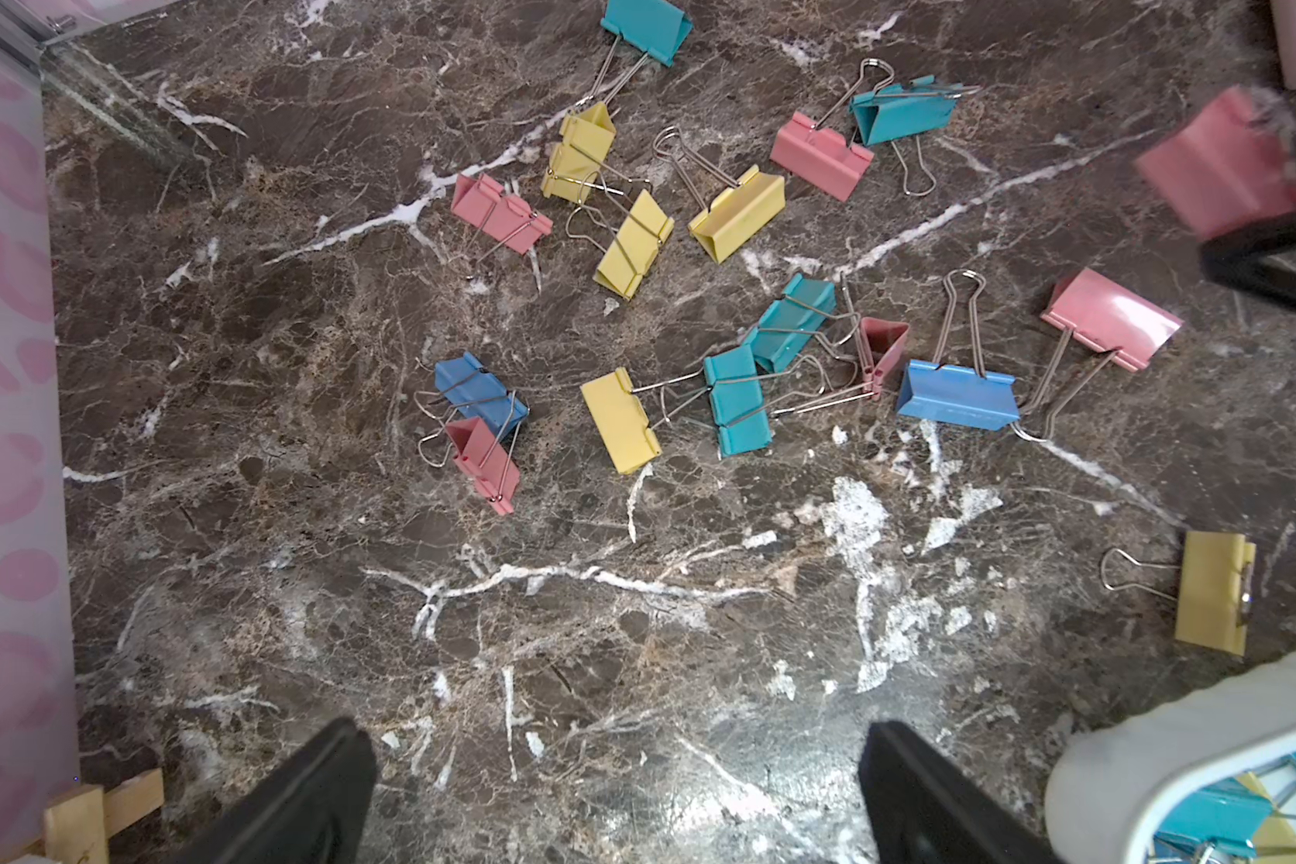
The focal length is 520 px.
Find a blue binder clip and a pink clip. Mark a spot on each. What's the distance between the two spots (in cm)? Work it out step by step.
Blue binder clip: pixel (965, 397), depth ≈ 26.2 cm
Pink clip: pixel (516, 225), depth ≈ 29.6 cm
Difference across the image ≈ 25.1 cm
Depth difference = 29.6 − 26.2 = 3.4 cm
Total distance = √(difference across the image² + depth difference²) = √(25.1² + 3.4²) = 25.3 cm
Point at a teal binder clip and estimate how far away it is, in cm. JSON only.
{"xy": [733, 380], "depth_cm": 27.7}
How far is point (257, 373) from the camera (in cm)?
32.9
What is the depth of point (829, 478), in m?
0.28
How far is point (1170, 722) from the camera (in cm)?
23.2
